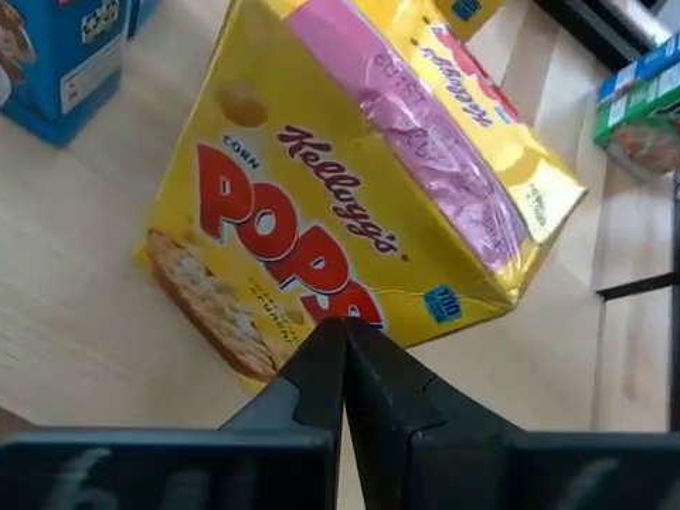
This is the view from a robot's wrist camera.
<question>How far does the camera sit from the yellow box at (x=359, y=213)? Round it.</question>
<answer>3 inches</answer>
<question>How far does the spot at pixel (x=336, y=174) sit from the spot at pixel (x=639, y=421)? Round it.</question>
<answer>15 inches</answer>
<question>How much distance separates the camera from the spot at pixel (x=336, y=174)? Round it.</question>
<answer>3 inches</answer>
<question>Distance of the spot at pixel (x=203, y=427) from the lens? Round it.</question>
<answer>6 inches</answer>
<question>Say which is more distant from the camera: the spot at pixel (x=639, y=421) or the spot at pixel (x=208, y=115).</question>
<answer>the spot at pixel (x=639, y=421)</answer>
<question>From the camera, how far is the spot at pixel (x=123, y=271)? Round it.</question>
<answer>7 inches</answer>
